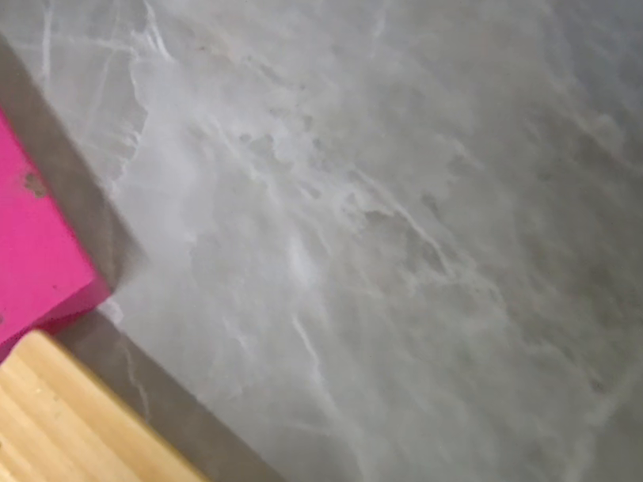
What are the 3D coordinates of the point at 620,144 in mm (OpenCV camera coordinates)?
(57, -17, 135)

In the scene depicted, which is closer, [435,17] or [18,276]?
[18,276]

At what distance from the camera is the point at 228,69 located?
0.410 ft

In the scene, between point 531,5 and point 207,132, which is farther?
point 531,5

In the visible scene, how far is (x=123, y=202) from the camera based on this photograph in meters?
0.11

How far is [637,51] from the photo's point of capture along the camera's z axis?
0.467 feet

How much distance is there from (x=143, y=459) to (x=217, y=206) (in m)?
0.05

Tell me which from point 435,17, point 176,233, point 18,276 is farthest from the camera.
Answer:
point 435,17

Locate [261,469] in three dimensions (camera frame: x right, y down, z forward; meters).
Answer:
(-0.012, 0.041, 0.101)

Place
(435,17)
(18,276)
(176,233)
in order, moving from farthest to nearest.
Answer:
(435,17) → (176,233) → (18,276)

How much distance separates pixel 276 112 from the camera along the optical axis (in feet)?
0.41

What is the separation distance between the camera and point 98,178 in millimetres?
112

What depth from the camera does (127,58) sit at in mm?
121

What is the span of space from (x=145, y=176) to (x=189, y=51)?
0.099 feet

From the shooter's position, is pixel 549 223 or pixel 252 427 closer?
pixel 252 427

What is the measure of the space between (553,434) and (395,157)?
59 mm

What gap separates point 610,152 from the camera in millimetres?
134

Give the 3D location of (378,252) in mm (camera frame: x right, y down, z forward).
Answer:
(10, 3, 119)

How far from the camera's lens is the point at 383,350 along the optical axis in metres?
0.11

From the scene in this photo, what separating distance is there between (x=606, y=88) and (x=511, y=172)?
2.7 cm

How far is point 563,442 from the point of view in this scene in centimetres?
11.4
